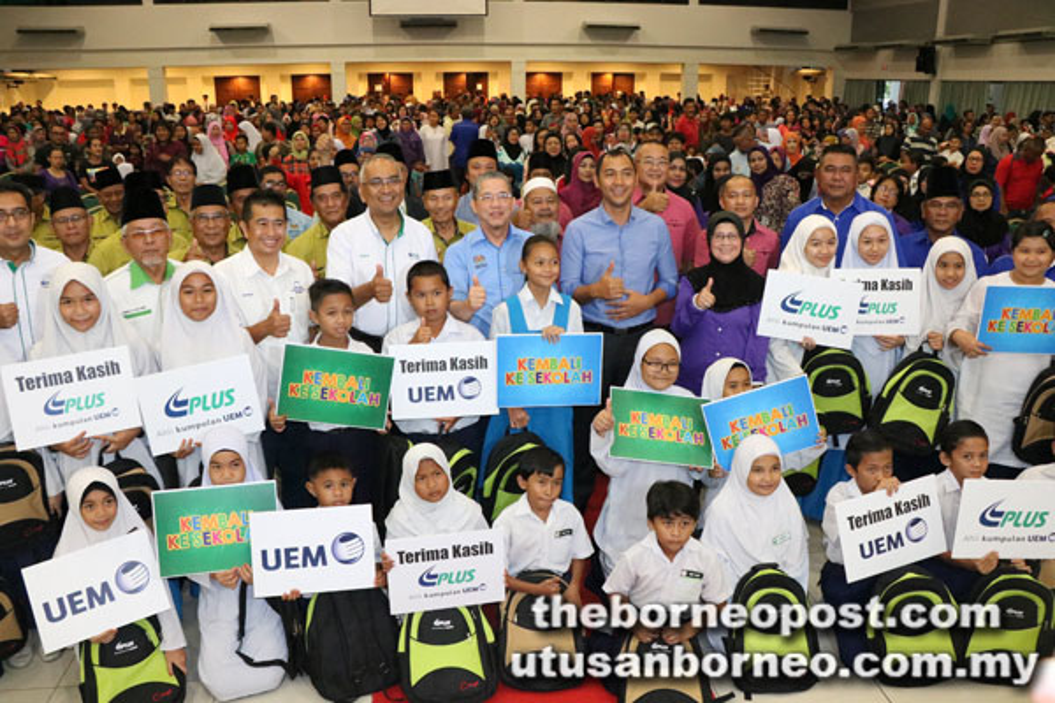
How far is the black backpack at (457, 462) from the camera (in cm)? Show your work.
Endpoints: (448, 435), (475, 498)
Real span ~ 36.6 cm
Span in pixels = sqrt((475 - 448)**2 + (498 - 435)**2) = 69 px
Focal length ~ 830 px
Depth = focal length * real span / span in pixels = 830 * 36.6 / 69 = 440.3 cm
